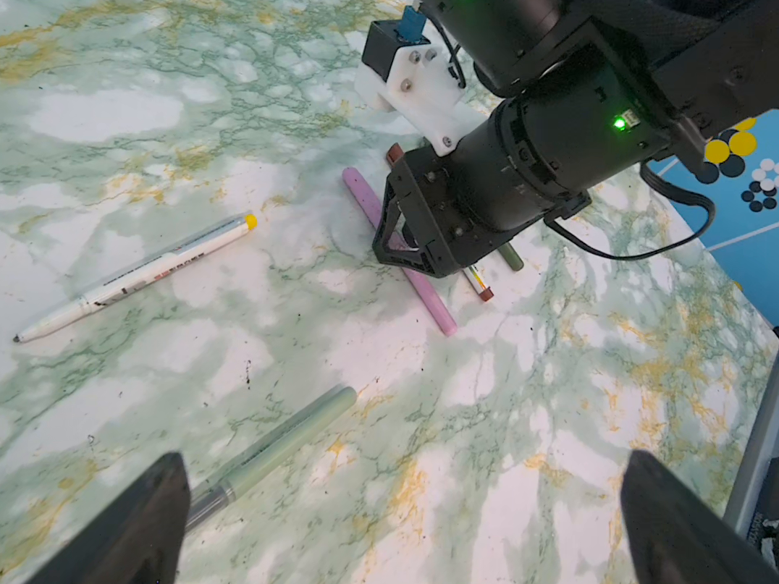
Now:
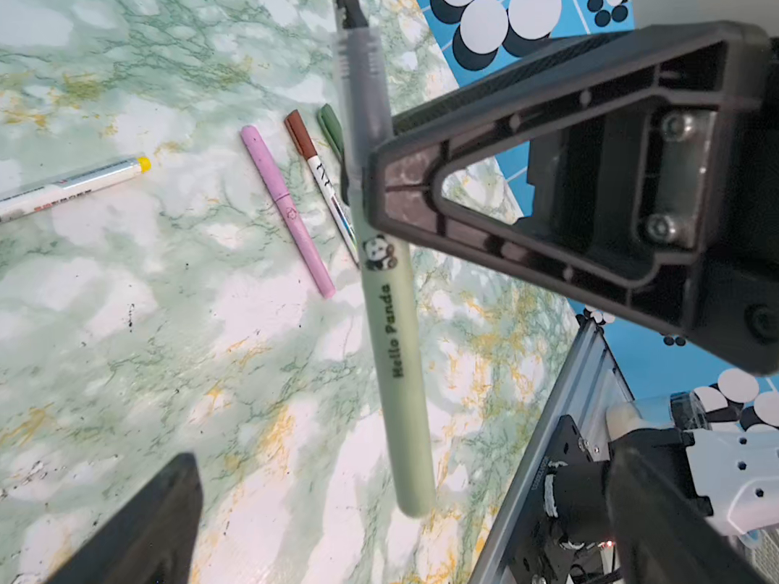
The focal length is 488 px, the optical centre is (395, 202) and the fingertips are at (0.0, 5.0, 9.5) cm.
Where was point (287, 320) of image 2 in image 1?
[408, 364]
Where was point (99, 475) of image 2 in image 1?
[226, 541]
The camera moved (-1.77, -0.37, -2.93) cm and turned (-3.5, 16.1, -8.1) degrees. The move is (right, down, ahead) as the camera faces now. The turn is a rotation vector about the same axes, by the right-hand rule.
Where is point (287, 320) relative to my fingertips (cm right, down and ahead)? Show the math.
Match in image 1: (408, 364)
Lens distortion: small
Corrected for the turn = (408, 364) rotated by (3.5, -16.1, 8.1) degrees = (248, 327)
Shift in x = 248 − 287 = -39 px
Pixels from centre = 248 − 395 = -147 px
Depth = (focal length × move right − pixels from centre × move ahead) / shift = (488 × (-1.77) − (-147) × (-2.93)) / (-39) = (-863.76 − 430.71) / (-39) = -1294.47 / (-39) = 33.2 cm
Right of the camera ≈ -7.4 cm
Down from the camera ≈ 7.5 cm
Offset = (right, down, depth) − fingertips = (-7.4, 7.5, 33.2) − (0.0, 5.0, 9.5) = (-7.4, 2.5, 23.7) cm
If I closed now, would that point be between the fingertips? no
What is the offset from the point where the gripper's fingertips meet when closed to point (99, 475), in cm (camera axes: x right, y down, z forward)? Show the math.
Match in image 1: (226, 541)
Lens distortion: small
Corrected for the turn = (226, 541) rotated by (3.5, -16.1, 8.1) degrees = (9, 510)
Shift in x = 9 − 99 = -90 px
Pixels from centre = 9 − 395 = -386 px
Depth = (focal length × move right − pixels from centre × move ahead) / shift = (488 × (-1.77) − (-386) × (-2.93)) / (-90) = (-863.76 − 1130.98) / (-90) = -1994.74 / (-90) = 22.2 cm
Right of the camera ≈ -13.6 cm
Down from the camera ≈ 11.8 cm
Offset = (right, down, depth) − fingertips = (-13.6, 11.8, 22.2) − (0.0, 5.0, 9.5) = (-13.6, 6.8, 12.7) cm
If I closed now, would that point be between the fingertips? no
